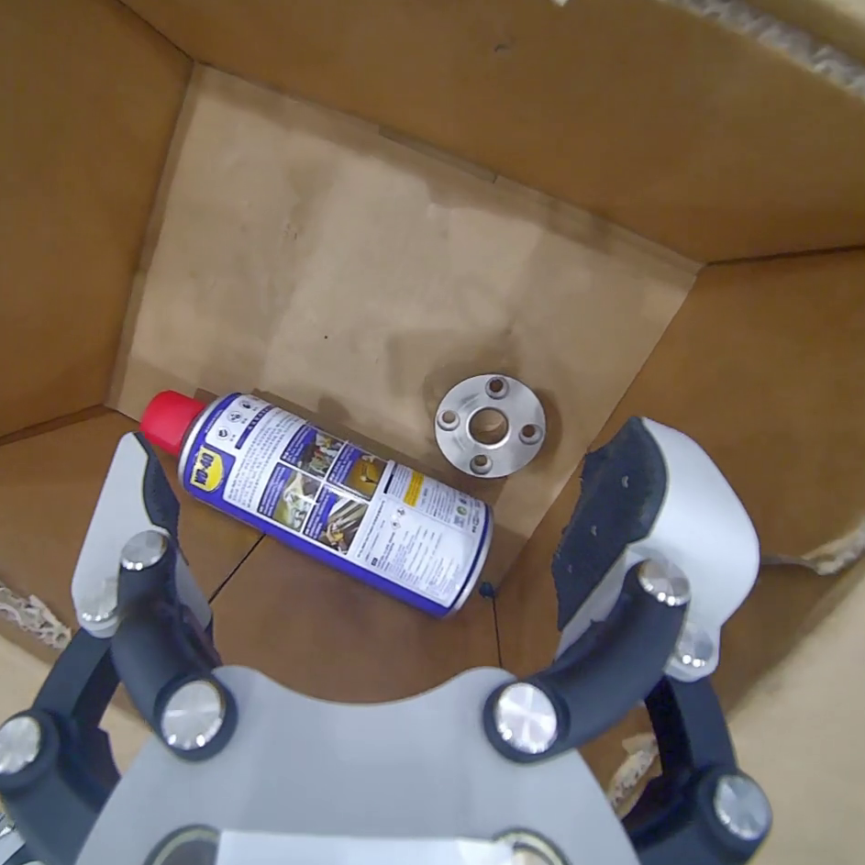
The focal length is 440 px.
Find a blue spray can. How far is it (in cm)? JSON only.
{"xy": [333, 501], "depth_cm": 21.2}
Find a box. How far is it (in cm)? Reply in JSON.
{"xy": [404, 249], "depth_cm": 23.6}
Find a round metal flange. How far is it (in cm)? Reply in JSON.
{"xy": [488, 423], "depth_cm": 24.2}
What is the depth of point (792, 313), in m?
0.139
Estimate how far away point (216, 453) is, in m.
0.214
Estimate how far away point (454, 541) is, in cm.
21.1
